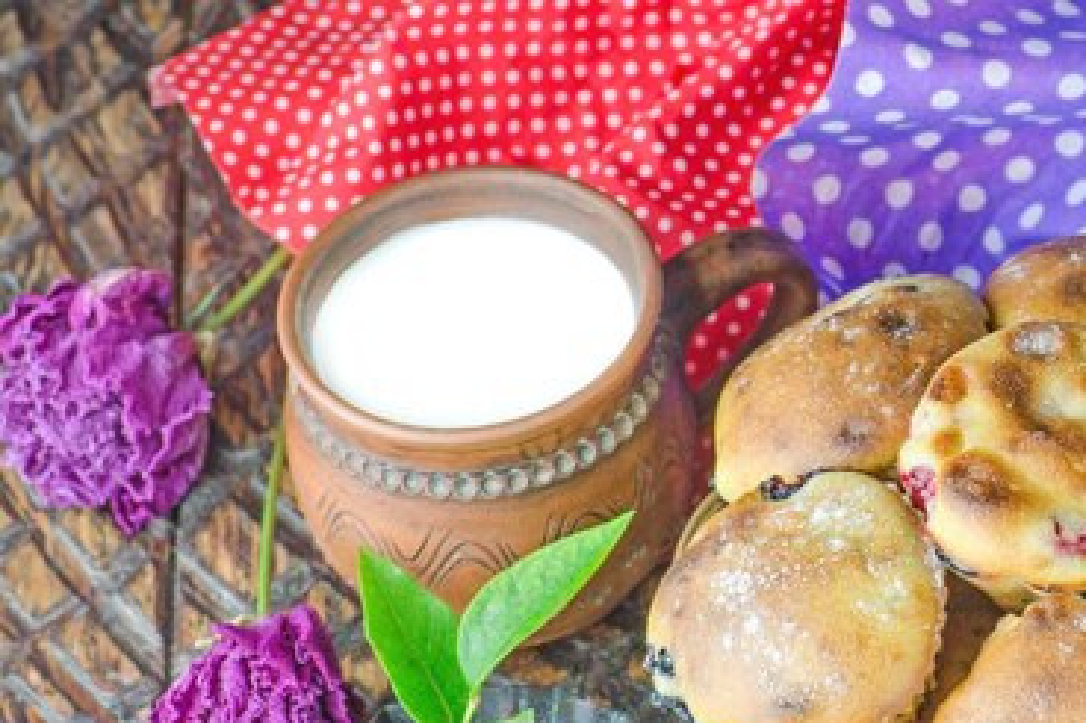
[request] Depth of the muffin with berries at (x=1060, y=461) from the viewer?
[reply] 753 mm
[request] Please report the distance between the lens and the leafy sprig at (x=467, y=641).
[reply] 780 mm
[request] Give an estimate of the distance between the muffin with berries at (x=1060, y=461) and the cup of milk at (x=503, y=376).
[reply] 140 mm
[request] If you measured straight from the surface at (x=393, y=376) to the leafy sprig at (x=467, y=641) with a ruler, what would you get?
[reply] 72 mm
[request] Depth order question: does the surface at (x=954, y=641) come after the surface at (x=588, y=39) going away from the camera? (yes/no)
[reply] No
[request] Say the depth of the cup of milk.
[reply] 817 mm
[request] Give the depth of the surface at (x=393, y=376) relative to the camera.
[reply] 815 mm
